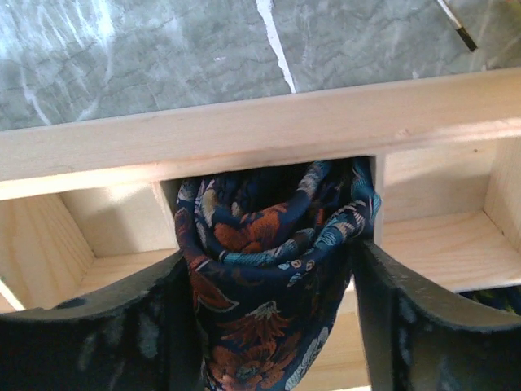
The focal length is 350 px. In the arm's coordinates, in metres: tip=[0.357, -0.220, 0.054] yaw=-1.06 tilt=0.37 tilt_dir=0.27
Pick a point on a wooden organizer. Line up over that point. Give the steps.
Wooden organizer: at (484, 193)
Going straight down, the gripper lands at: (285, 238)
Error right in the image ≈ 0.111 m
Error up in the image ≈ -0.004 m
Image right, in the arm's axes = (cos(yaw), sin(yaw)) = (cos(-1.06), sin(-1.06)) = (0.489, -0.872)
Image up, in the arm's axes = (-sin(yaw), cos(yaw)) = (0.872, 0.489)
Move = error right × image right + error up × image up = 0.111 × (0.489, -0.872) + (-0.004) × (0.872, 0.489) = (0.051, -0.099) m
Goal = tip + move = (0.357, -0.220) + (0.051, -0.099) = (0.408, -0.319) m
Distance to move = √(0.051² + (-0.099)²) = 0.111 m
Lined up before moving (within 0.02 m)? 0.111 ≥ 0.02, so no
